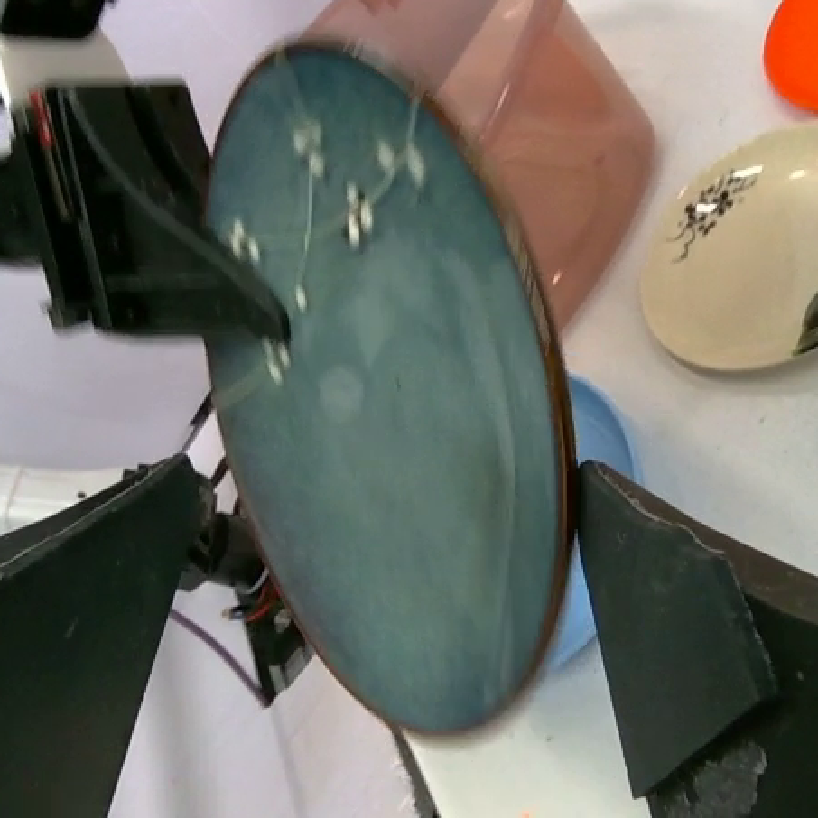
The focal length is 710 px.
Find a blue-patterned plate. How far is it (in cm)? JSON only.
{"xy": [399, 443], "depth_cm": 19.7}
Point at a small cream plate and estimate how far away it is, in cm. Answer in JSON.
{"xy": [797, 232], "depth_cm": 38.5}
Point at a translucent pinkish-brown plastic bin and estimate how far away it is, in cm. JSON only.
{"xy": [479, 24], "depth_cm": 53.5}
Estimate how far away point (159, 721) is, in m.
0.707
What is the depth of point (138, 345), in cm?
84.2
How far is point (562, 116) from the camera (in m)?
0.441
